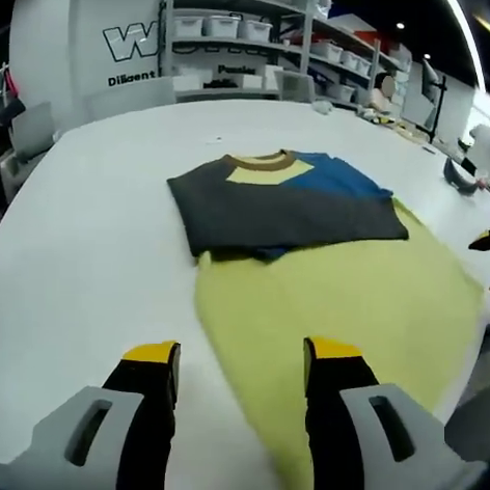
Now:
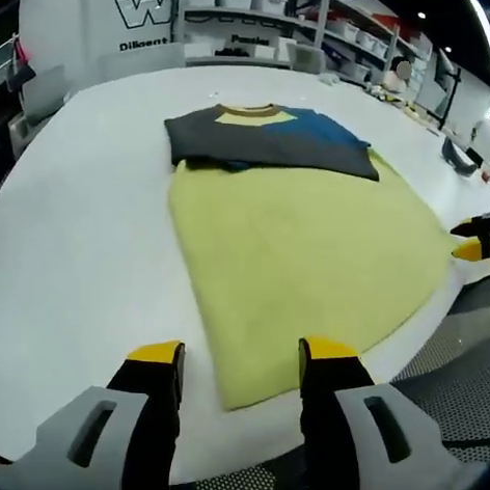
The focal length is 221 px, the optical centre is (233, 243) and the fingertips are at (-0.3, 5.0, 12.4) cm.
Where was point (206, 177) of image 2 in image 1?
[236, 271]
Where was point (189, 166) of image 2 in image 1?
[215, 258]
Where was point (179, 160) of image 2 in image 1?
[201, 250]
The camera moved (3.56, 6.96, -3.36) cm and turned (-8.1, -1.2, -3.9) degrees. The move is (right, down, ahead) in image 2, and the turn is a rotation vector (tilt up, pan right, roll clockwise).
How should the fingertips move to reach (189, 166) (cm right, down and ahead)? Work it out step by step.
Match in image 1: (215, 258)
Lens distortion: too large to triangulate
Depth by eye ≈ 23.8 cm
Right of the camera ≈ -5.0 cm
Down from the camera ≈ -8.8 cm
Offset = (right, down, depth) - fingertips = (-5.0, -8.8, 23.8) - (-0.3, 5.0, 12.4) = (-4.7, -13.8, 11.4) cm
Between the fingers? no
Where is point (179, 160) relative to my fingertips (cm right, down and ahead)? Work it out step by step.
Match in image 1: (201, 250)
Lens distortion: too large to triangulate
Depth by eye ≈ 23.5 cm
Right of the camera ≈ -6.2 cm
Down from the camera ≈ -9.5 cm
Offset = (right, down, depth) - fingertips = (-6.2, -9.5, 23.5) - (-0.3, 5.0, 12.4) = (-5.9, -14.5, 11.1) cm
Between the fingers? no
